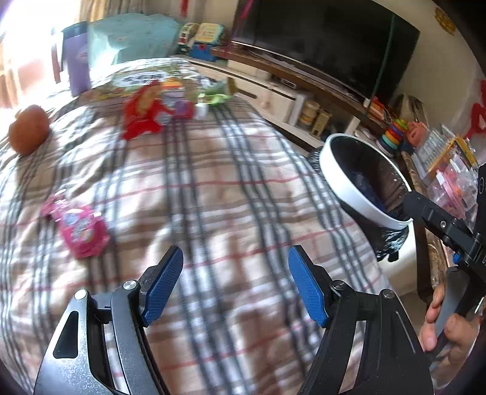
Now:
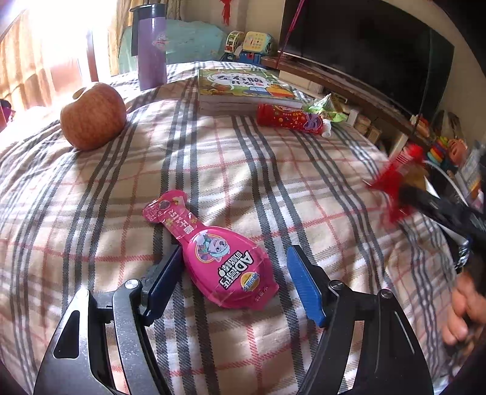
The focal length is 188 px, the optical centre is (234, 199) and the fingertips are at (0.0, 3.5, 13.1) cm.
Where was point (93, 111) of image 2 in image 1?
[25, 128]
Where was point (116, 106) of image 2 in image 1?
[40, 121]
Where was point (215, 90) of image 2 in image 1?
[111, 94]
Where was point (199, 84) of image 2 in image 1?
[104, 89]
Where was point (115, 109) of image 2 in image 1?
[39, 124]
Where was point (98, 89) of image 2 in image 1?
[28, 110]
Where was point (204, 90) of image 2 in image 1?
[103, 96]
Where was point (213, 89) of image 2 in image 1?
[110, 93]
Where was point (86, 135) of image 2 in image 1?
[21, 145]
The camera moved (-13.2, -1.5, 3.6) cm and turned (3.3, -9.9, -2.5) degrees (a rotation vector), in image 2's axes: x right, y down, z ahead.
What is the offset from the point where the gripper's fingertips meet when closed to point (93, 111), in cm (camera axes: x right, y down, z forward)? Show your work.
Match in image 1: (25, 128)
Lens distortion: too large to triangulate
Depth ≈ 15.1 cm
Right of the camera ≈ -16.0 cm
Down from the camera ≈ -10.0 cm
Offset = (right, down, depth) − fingertips = (-16.0, -10.0, 15.1) − (0.0, 3.5, 13.1) = (-16.0, -13.5, 2.0) cm
Between the fingers? no
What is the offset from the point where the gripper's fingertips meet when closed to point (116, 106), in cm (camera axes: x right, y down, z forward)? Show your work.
Match in image 1: (40, 121)
Lens distortion: too large to triangulate
Depth ≈ 17.8 cm
Right of the camera ≈ -14.6 cm
Down from the camera ≈ -11.5 cm
Offset = (right, down, depth) − fingertips = (-14.6, -11.5, 17.8) − (0.0, 3.5, 13.1) = (-14.6, -15.0, 4.7) cm
Between the fingers? no
